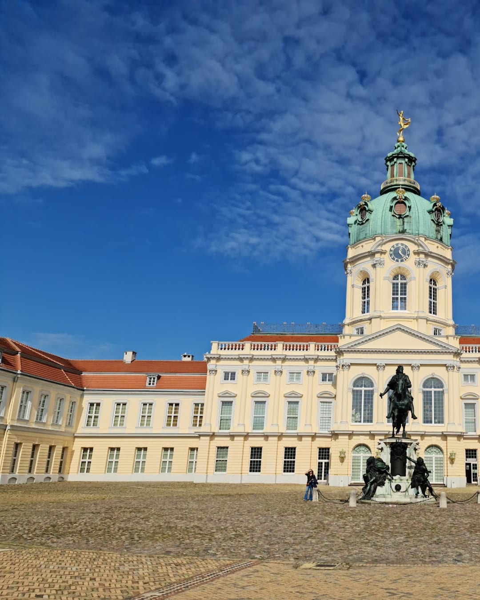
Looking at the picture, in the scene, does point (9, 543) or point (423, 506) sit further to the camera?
point (423, 506)

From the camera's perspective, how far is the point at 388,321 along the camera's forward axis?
52250mm

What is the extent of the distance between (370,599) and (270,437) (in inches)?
1715

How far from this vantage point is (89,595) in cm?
923

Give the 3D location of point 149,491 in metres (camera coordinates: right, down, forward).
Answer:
(-5.49, 11.62, 35.75)

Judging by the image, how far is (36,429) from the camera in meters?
49.3

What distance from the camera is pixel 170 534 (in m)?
16.2

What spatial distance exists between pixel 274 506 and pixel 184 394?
103 ft

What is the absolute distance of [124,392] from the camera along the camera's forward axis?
56.5 meters

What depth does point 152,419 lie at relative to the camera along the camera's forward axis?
55594 mm

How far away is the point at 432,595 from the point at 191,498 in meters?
21.8

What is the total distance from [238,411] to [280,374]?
509 cm

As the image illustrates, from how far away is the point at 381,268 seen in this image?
53.7 meters

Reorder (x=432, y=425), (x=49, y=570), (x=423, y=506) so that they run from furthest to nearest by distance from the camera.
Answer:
(x=432, y=425) → (x=423, y=506) → (x=49, y=570)

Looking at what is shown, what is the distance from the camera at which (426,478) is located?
26766mm

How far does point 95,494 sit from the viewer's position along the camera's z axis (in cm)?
3216

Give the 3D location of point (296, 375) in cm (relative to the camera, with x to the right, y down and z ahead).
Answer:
(513, 687, 5369)

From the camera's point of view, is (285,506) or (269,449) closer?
(285,506)

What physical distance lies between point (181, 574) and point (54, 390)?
145 ft

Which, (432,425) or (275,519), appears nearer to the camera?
(275,519)

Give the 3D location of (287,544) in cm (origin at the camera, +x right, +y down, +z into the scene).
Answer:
(119, 610, 1470)

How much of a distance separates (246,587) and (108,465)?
47.6m

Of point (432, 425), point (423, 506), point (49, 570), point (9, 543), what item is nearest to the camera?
point (49, 570)
